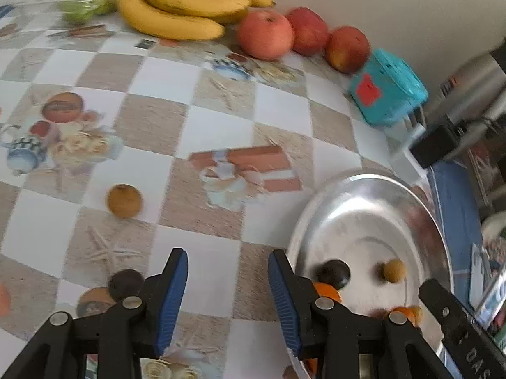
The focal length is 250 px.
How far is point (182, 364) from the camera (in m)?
0.15
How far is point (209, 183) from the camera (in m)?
0.21
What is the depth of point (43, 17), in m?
0.27
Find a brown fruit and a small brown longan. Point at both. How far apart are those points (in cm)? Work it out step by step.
Brown fruit: at (123, 200), depth ≈ 16.8 cm
Small brown longan: at (393, 269), depth ≈ 19.7 cm
Offset across the image ≈ 24.5 cm
Depth offset = 19.7 - 16.8 = 2.9 cm
Distance = √(offset across the image² + depth offset²) = √(24.5² + 2.9²) = 24.7 cm
